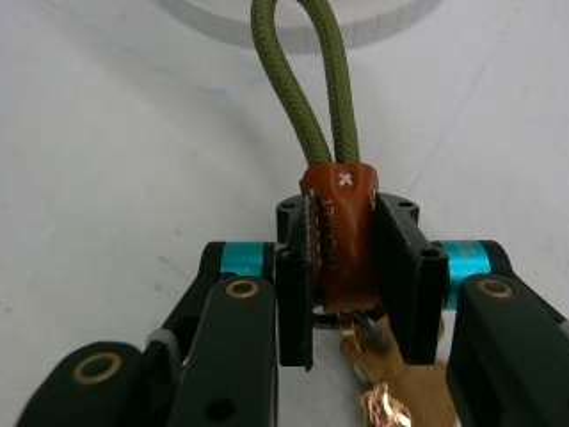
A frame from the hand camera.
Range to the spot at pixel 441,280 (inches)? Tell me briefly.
Approximately 2.8 inches.
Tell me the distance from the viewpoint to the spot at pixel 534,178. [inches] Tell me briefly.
About 5.6 inches.
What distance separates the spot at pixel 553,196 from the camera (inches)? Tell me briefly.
5.5 inches or so.
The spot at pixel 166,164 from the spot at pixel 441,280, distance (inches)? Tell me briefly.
Best guess: 4.6 inches.
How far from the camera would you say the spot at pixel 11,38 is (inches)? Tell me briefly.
It's 6.8 inches away.
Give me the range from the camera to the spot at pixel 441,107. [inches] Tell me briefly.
The camera is 6.1 inches from the spot at pixel 441,107.
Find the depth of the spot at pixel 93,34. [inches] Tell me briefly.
About 6.7 inches from the camera.
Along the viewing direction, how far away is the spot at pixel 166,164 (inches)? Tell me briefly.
I'd estimate 6.1 inches.
